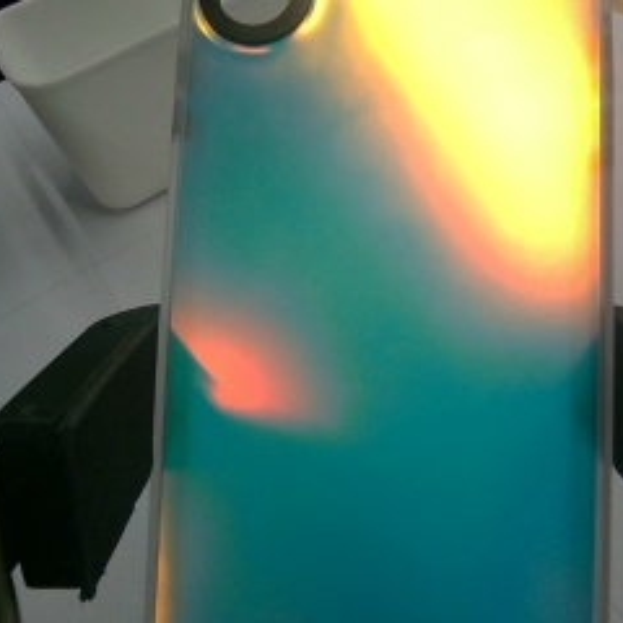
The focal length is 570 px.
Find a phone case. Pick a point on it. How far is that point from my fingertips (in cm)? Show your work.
Where the fingertips would meet: pixel (370, 344), depth ≈ 11.2 cm
Phone case: pixel (377, 486), depth ≈ 8.0 cm
Forward = object depth - fingertip depth = 8.0 - 11.2 = -3.2 cm
Right of the fingertips ≈ -0.2 cm
Down from the fingertips ≈ 1.8 cm
Distance = √(forward² + right² + down²) = √((-3.2)² + (-0.2)² + 1.8²) = 3.7 cm
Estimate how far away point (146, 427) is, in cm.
8.1
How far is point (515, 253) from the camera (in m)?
0.080
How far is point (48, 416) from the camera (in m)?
0.061
